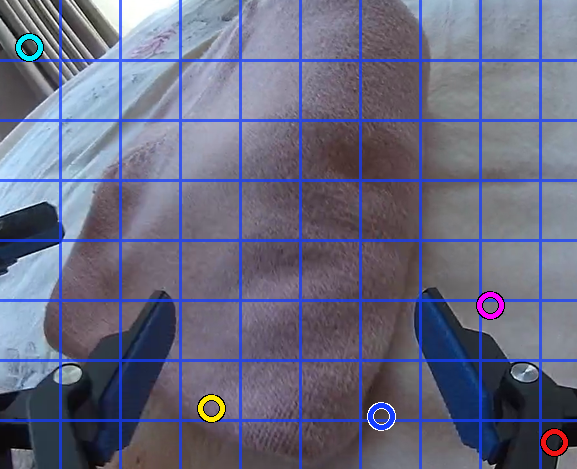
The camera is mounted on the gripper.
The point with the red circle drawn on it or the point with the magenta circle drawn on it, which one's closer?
The point with the red circle drawn on it

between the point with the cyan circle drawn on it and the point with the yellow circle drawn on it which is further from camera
The point with the cyan circle drawn on it

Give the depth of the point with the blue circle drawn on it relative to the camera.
About 150 mm

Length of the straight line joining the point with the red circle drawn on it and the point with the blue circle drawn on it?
About 103 mm

